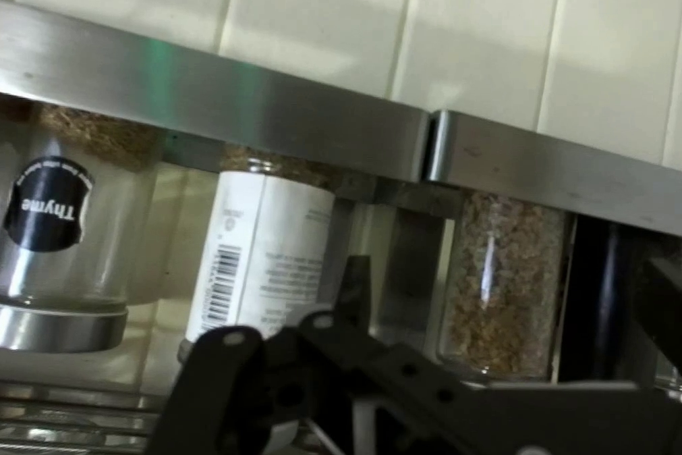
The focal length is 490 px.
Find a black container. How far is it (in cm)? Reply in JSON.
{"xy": [601, 307], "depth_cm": 21.2}
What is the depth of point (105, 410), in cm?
20.2
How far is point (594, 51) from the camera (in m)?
0.280
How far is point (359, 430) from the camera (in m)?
0.097
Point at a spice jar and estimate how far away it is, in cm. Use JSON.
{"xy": [503, 287], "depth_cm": 17.2}
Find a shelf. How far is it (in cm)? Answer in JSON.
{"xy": [648, 193], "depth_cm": 18.3}
